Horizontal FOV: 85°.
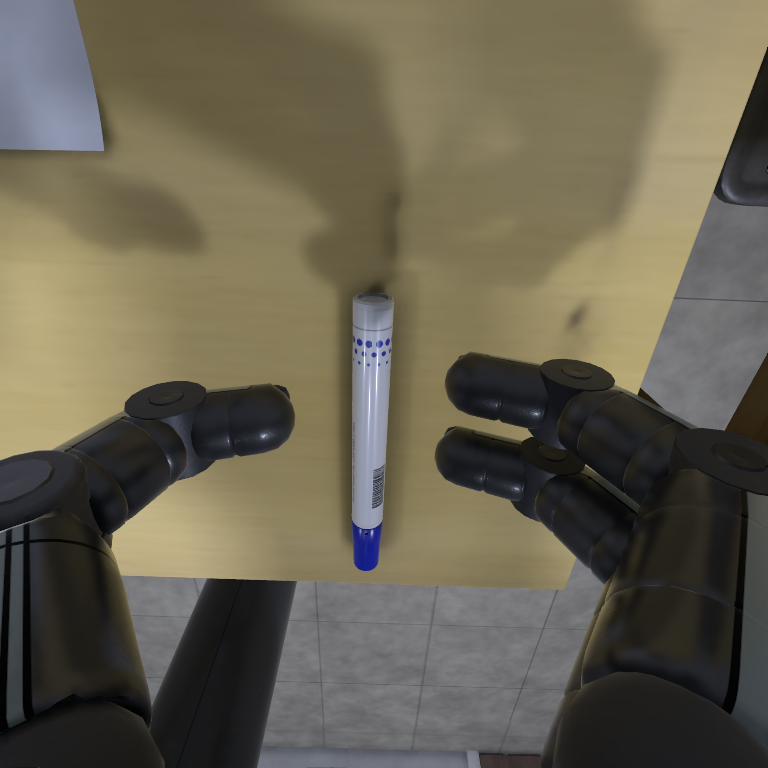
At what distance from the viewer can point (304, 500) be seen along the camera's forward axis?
0.210 meters

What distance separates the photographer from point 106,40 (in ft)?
0.408

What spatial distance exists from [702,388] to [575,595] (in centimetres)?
80.3

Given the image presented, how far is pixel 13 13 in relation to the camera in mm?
121

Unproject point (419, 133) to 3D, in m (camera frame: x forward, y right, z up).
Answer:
(0.135, 0.011, 0.081)

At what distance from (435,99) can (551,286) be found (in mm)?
75

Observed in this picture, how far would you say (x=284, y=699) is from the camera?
1731 mm

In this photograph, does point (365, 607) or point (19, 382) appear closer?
point (19, 382)

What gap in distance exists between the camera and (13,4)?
0.395 ft

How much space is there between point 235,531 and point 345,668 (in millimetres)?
1733

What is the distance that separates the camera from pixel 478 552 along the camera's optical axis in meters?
0.227

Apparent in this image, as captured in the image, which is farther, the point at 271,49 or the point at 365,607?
the point at 365,607

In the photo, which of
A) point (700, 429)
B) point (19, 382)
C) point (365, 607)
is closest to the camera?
point (700, 429)

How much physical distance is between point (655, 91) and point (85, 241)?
0.196 m

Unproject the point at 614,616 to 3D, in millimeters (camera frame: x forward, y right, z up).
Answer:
(48, 26, -27)

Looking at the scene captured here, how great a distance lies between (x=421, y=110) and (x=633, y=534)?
131 mm

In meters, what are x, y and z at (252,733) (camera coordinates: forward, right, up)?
(0.582, -0.182, -0.485)

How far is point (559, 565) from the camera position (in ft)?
0.758

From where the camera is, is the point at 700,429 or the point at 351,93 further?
the point at 351,93

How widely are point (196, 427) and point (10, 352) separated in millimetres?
134

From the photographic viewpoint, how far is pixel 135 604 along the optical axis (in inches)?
56.83

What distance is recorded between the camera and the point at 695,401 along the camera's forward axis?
1.046 m

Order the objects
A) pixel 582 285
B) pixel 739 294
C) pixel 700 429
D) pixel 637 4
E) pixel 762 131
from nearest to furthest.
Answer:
pixel 700 429
pixel 637 4
pixel 582 285
pixel 762 131
pixel 739 294
